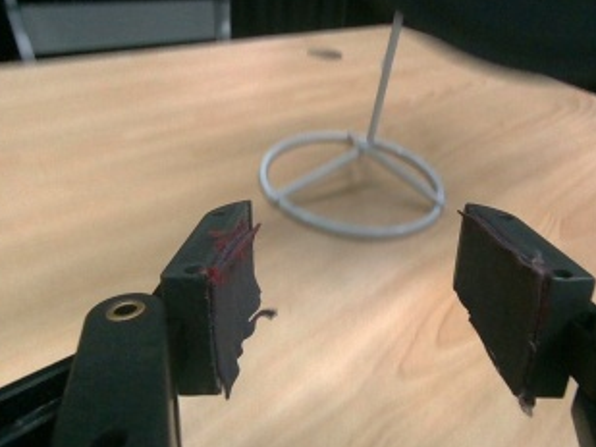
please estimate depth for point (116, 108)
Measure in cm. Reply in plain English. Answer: About 37.9 cm from the camera.
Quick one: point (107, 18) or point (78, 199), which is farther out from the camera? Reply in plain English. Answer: Point (107, 18) is the farther one.
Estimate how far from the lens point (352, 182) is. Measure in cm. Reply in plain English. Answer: 31.5 cm or so.
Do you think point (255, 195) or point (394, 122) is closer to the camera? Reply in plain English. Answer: Closer: point (255, 195)
